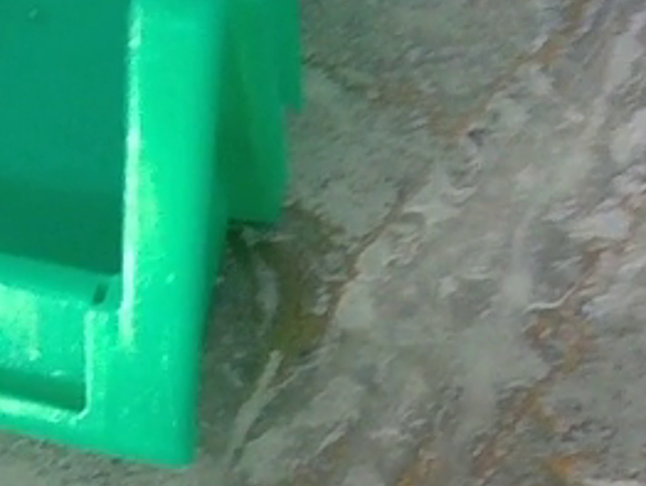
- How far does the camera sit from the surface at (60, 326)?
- 136 millimetres
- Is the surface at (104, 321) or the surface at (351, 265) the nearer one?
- the surface at (104, 321)
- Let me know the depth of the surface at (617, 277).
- 179 millimetres
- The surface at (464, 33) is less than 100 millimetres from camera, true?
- no
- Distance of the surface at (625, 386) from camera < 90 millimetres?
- no
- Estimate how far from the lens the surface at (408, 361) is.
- 173 millimetres
